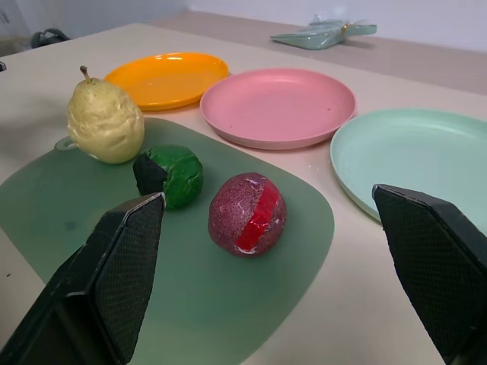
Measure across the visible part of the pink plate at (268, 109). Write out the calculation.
Physical span ≈ 18.7 cm
Edges: (201, 109), (354, 109)
Apparent span = 354 - 201 = 153 px
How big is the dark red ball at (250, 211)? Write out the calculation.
Physical span ≈ 5.7 cm
Edges: (226, 249), (270, 181)
Apparent span = √((270 - 226)² + (249 - 181)²) = 81 px
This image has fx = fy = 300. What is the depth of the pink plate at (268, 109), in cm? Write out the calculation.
Distance = focal length × physical span / apparent span = 300 × 18.7 / 153 = 36.7 cm
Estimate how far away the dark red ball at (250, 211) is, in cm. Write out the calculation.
Distance = focal length × physical span / apparent span = 300 × 5.7 / 81 = 21.1 cm
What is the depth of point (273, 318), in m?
0.191
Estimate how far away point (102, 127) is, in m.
0.277
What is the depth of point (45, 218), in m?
0.269
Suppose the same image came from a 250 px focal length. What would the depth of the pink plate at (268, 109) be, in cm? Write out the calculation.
Distance = focal length × physical span / apparent span = 250 × 18.7 / 153 = 30.6 cm
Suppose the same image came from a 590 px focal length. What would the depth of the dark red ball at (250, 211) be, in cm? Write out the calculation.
Distance = focal length × physical span / apparent span = 590 × 5.7 / 81 = 41.5 cm
